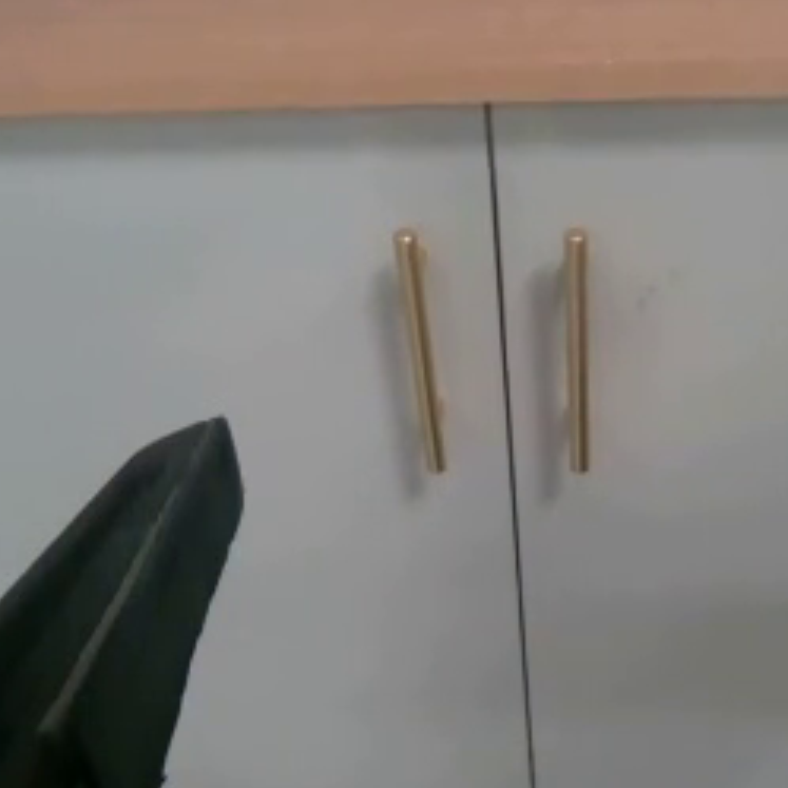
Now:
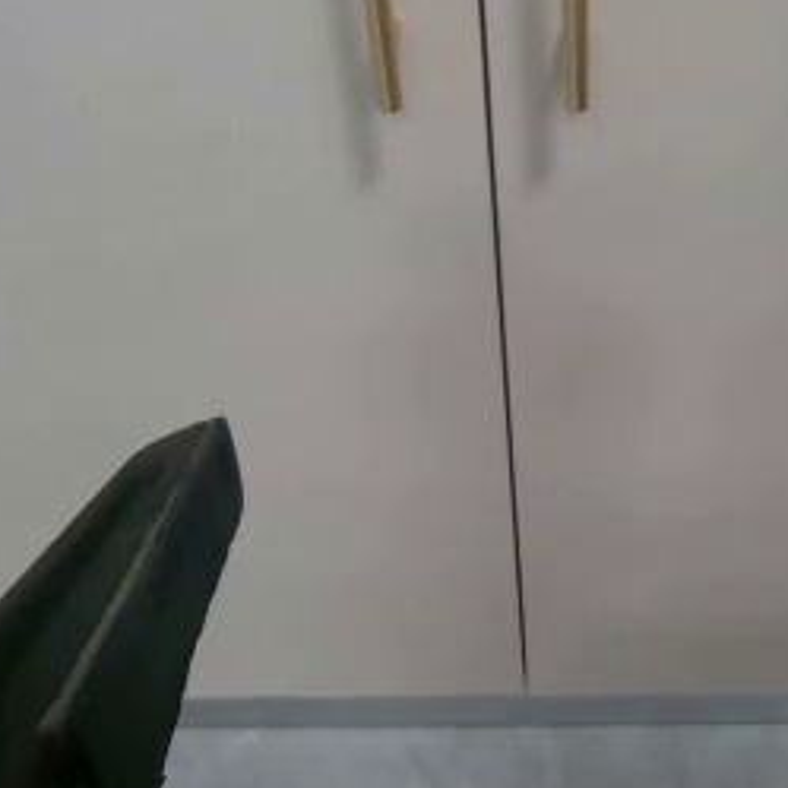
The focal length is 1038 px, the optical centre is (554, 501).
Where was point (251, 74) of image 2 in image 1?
[327, 437]
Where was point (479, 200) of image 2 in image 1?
[503, 513]
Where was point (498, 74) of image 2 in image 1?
[519, 436]
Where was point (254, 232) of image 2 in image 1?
[323, 533]
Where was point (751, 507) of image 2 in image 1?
[724, 709]
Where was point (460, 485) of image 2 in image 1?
[483, 694]
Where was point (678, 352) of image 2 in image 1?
[662, 608]
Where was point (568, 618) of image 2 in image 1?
[571, 783]
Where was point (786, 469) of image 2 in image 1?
[752, 683]
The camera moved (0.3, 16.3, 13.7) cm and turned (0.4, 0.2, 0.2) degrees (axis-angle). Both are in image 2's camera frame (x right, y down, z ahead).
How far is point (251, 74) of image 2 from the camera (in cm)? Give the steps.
Same point in image 1: (327, 437)
Lens distortion: small
With the camera's turn undone = (327, 437) rotated by (-0.4, -0.2, -0.2) degrees = (323, 445)
Shift in y = 445 - 74 = 371 px
Pixels from centre = 445 - 501 = -56 px
Depth = (focal length * move down - pixels from centre * move ahead) / shift = (1038 * 16.3 - (-56) * 13.7) / 371 = (16919.4 - (-767.2)) / 371 = 17686.6 / 371 = 47.7 cm
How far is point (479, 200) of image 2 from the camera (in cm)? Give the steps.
Same point in image 1: (503, 513)
Lens distortion: small
With the camera's turn undone = (503, 513) rotated by (-0.4, -0.2, -0.2) degrees = (499, 520)
Shift in y = 520 - 200 = 320 px
Pixels from centre = 520 - 501 = 19 px
Depth = (focal length * move down - pixels from centre * move ahead) / shift = (1038 * 16.3 - 19 * 13.7) / 320 = (16919.4 - 260.3) / 320 = 16659.1 / 320 = 52.1 cm
